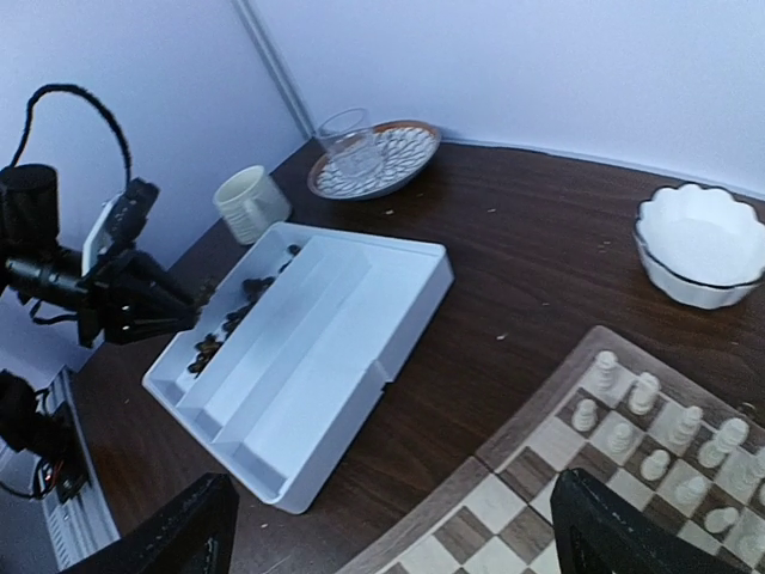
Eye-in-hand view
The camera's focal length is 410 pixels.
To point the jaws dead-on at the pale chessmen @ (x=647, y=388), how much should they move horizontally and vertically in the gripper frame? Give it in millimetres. right by 160 mm and down by 58 mm
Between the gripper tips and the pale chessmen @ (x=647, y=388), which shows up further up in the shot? the pale chessmen @ (x=647, y=388)
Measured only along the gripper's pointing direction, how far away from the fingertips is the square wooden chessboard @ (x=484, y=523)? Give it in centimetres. about 8.3 cm
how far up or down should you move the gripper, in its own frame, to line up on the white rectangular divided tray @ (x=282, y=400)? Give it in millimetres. down by 171 mm
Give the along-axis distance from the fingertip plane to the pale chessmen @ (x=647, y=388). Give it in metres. about 0.107 m
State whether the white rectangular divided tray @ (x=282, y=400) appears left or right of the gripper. left
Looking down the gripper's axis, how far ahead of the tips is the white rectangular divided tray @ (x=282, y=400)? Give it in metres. about 0.241 m
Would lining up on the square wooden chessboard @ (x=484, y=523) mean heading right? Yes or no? yes
